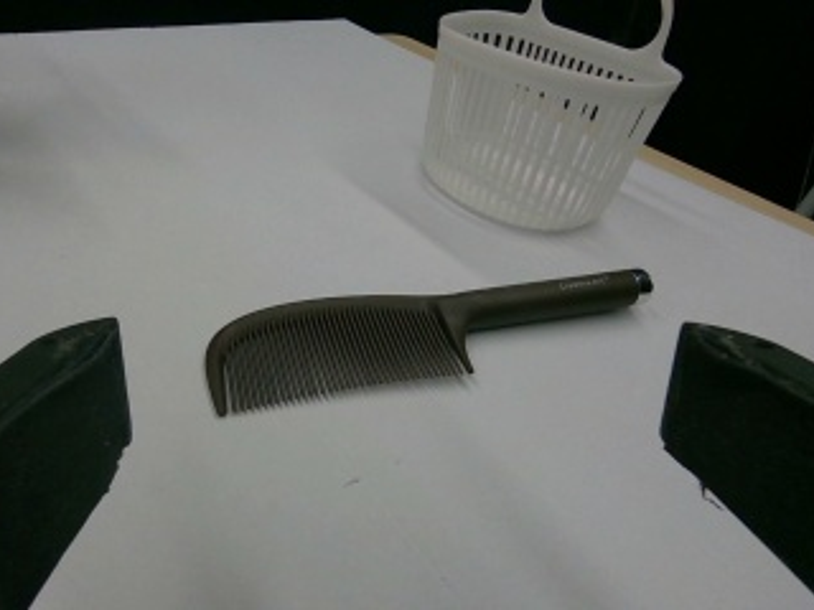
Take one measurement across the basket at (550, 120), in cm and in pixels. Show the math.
True size ≈ 12.8 cm
Edges: (428, 115), (660, 115)
Apparent size = 660 - 428 = 232 px
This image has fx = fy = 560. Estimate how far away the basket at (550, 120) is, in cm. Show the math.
Depth = focal length * true size / apparent size = 560 * 12.8 / 232 = 30.9 cm
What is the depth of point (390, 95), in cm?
49.4
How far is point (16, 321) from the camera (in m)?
0.230
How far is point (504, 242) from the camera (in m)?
0.323
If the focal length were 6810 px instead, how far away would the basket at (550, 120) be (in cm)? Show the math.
Depth = focal length * true size / apparent size = 6810 * 12.8 / 232 = 375.7 cm
